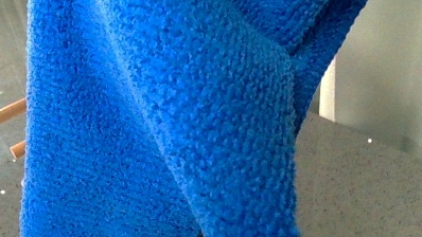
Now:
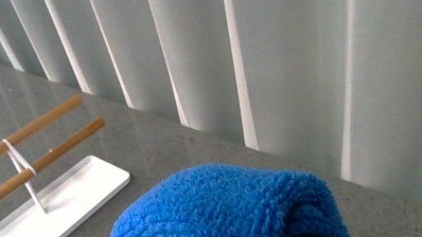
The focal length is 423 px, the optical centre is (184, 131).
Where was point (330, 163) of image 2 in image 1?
[409, 144]
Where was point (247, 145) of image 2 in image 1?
[322, 114]
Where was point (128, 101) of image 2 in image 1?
hidden
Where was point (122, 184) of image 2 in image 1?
hidden
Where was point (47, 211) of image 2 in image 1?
hidden
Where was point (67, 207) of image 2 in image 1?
hidden
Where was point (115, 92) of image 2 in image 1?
hidden
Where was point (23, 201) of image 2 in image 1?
hidden
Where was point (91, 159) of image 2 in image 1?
hidden
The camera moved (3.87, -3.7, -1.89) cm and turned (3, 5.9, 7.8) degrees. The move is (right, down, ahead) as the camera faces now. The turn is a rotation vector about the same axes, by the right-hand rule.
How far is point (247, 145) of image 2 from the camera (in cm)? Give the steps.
In image 1: (322, 114)
Lens distortion: small
Corrected for the turn = (322, 114) rotated by (-3, -5.9, -7.8) degrees = (273, 121)
Shift in x = 273 − 247 = 26 px
Pixels from centre = 273 − 184 = 89 px
Depth = (focal length × move right − pixels from centre × move ahead) ÷ shift = (423 × 3.87 − 89 × (-1.89)) ÷ 26 = (1637.01 − (-168.21)) ÷ 26 = 1805.22 ÷ 26 = 69.4 cm
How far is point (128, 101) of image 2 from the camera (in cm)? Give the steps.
In image 1: hidden, so can't triangulate
Estimated depth ≈ 86.1 cm
